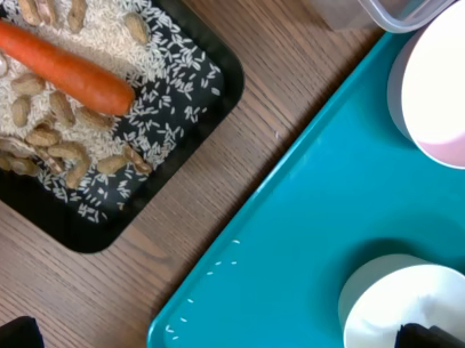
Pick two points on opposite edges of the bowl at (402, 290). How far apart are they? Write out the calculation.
True size ≈ 11.7 cm
Edges: (344, 343), (464, 277)
Size in pixels = sqrt((464 - 344)^2 + (343 - 277)^2) = 137 px
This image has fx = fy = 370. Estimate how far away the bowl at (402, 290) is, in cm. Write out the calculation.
Depth = focal length * true size / size in pixels = 370 * 11.7 / 137 = 31.6 cm
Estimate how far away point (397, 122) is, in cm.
29.0
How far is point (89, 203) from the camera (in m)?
0.310
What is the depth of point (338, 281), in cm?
34.9
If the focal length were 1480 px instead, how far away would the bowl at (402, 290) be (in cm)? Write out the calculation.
Depth = focal length * true size / size in pixels = 1480 * 11.7 / 137 = 126.4 cm
